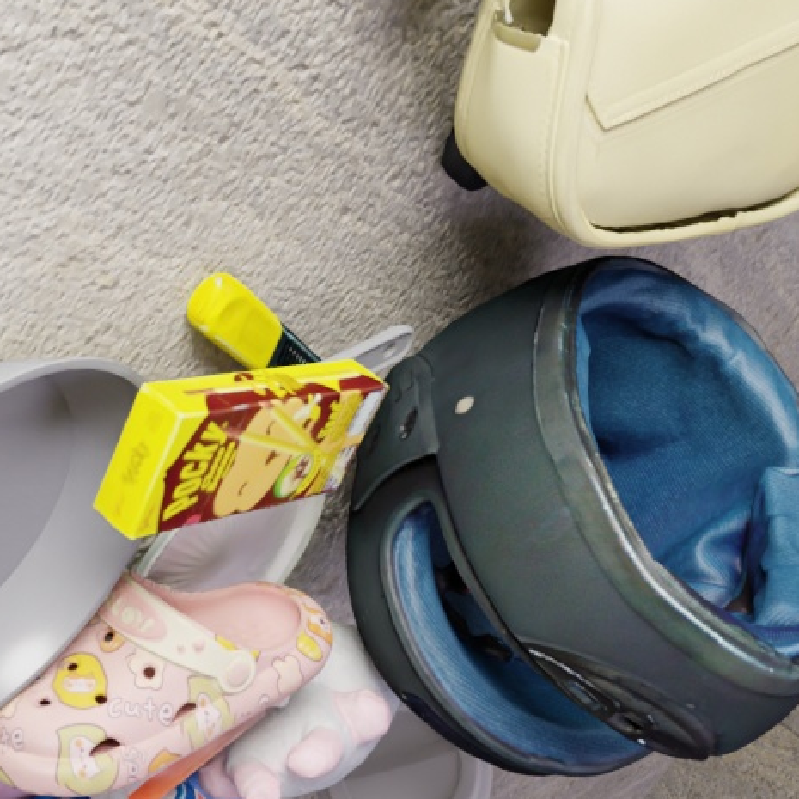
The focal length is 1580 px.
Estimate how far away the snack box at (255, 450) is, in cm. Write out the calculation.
Opposite edges: (111, 457), (382, 390)
Real span: about 12.1 cm
Span in pixels = sqrt((382 - 111)^2 + (457 - 390)^2) = 279 px
Depth = focal length * real span / span in pixels = 1580 * 12.1 / 279 = 68.5 cm
